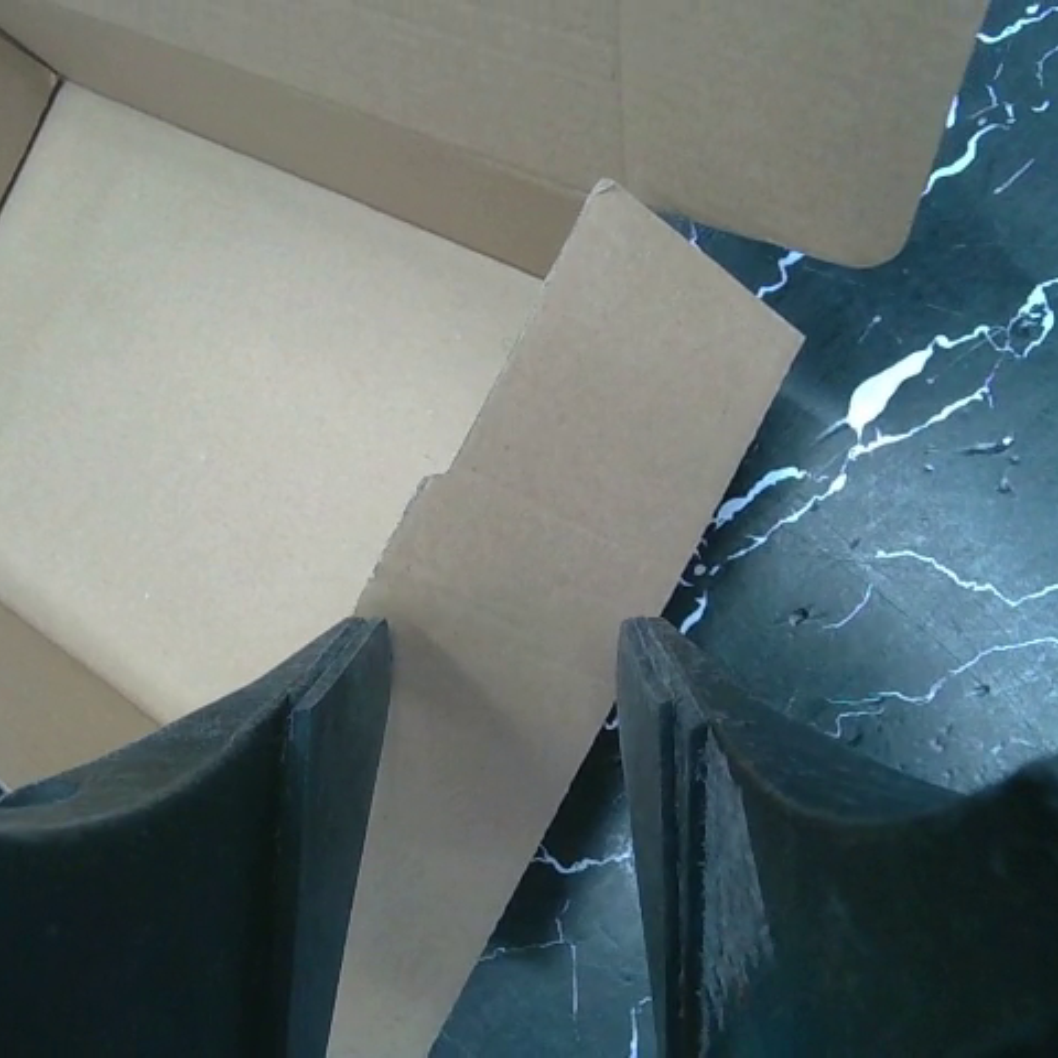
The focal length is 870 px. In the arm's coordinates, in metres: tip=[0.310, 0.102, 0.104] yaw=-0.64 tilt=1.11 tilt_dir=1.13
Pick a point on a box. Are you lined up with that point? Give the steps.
Box: pixel (281, 298)
Where the gripper would land if lowered straight down: (523, 639)
Error right in the image ≈ -0.113 m
Error up in the image ≈ 0.120 m
Image right, in the arm's axes = (cos(yaw), sin(yaw)) = (cos(-0.64), sin(-0.64)) = (0.802, -0.597)
Image up, in the arm's axes = (-sin(yaw), cos(yaw)) = (0.597, 0.802)
Move = error right × image right + error up × image up = -0.113 × (0.802, -0.597) + 0.120 × (0.597, 0.802) = (-0.019, 0.164) m
New position = tip + move = (0.310, 0.102) + (-0.019, 0.164) = (0.291, 0.266) m
Length of the move = √((-0.019)² + 0.164²) = 0.165 m
Lined up (within 0.02 m)? 0.165 ≥ 0.02, so no
